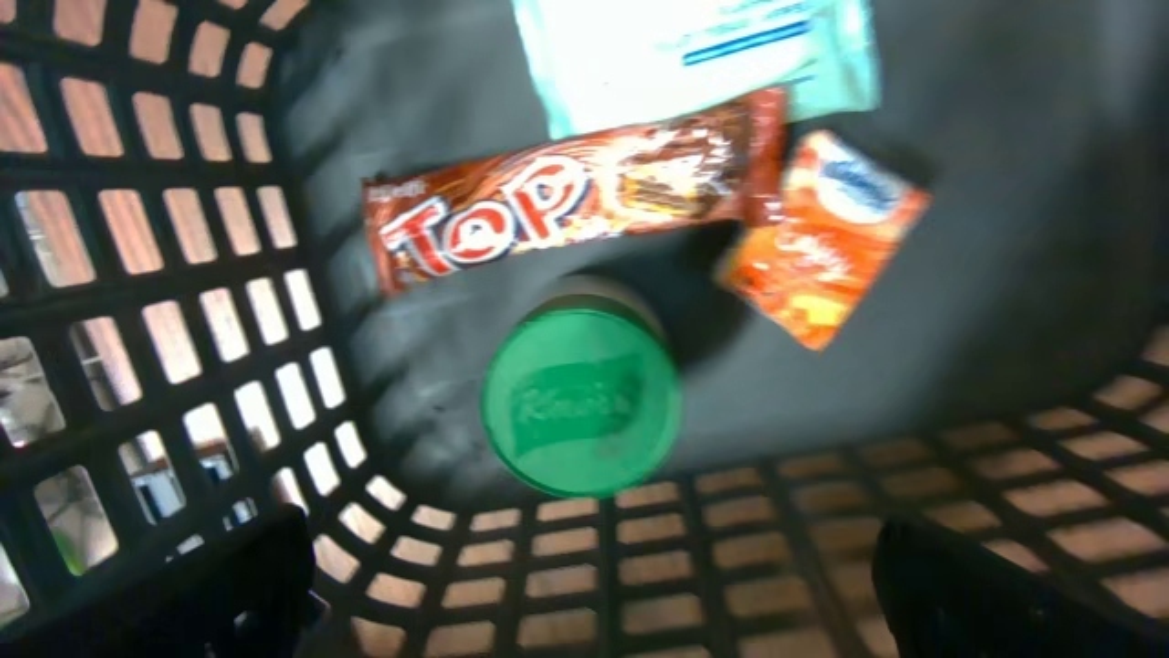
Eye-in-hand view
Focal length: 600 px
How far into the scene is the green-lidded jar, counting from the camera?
19.0 centimeters
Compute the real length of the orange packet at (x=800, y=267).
6.9 centimeters
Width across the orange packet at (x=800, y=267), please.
4.7 centimeters
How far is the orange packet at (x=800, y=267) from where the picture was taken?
23.4 centimeters
